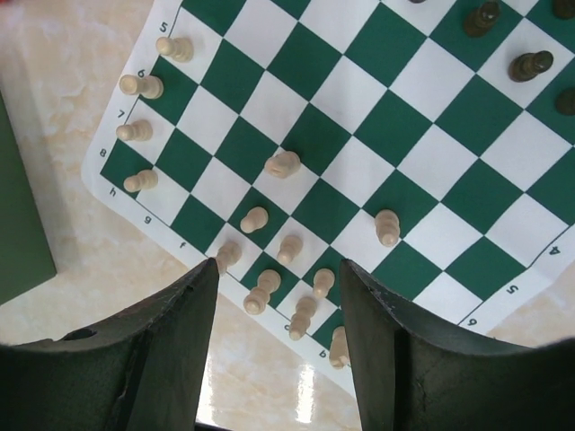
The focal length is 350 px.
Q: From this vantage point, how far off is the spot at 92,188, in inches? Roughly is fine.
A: 12 inches.
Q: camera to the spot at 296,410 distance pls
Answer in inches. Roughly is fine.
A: 12 inches.
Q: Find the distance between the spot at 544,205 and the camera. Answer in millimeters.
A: 226 millimeters.
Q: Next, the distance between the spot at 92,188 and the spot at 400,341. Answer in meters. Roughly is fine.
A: 0.30 meters.
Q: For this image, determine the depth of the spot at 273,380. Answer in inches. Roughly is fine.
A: 12 inches.
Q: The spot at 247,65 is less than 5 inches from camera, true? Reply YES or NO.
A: NO.
